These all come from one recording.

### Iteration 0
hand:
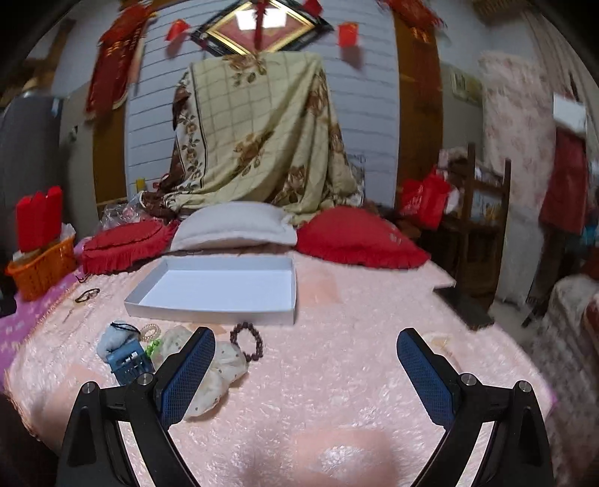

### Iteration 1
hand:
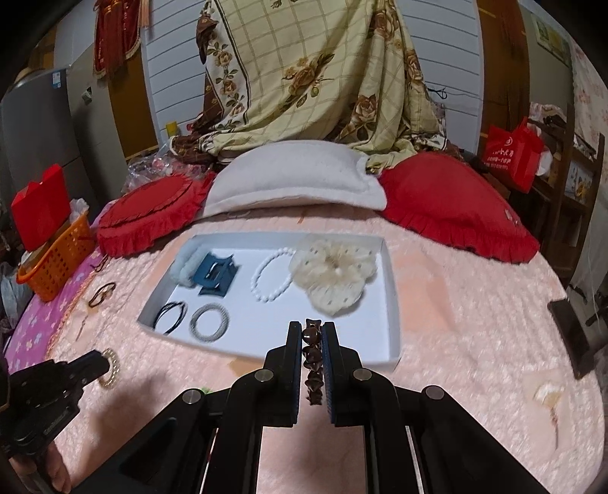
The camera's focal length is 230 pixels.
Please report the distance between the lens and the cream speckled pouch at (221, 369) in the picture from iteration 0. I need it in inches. It's about 9.9 inches away.
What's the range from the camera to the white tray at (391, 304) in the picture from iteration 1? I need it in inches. Estimated at 10.8 inches.
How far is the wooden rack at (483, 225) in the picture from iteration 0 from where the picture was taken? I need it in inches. Close to 36.8 inches.
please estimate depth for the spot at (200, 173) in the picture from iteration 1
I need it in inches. The depth is 32.3 inches.
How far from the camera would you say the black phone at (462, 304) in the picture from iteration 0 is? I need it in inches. It's roughly 16.1 inches from the lens.
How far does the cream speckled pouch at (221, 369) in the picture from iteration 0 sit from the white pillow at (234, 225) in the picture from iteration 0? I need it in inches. Roughly 17.8 inches.
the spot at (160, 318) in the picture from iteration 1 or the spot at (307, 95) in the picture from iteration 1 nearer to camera The spot at (160, 318) in the picture from iteration 1, by the look of it.
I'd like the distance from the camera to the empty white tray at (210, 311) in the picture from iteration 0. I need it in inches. 13.9 inches or so.
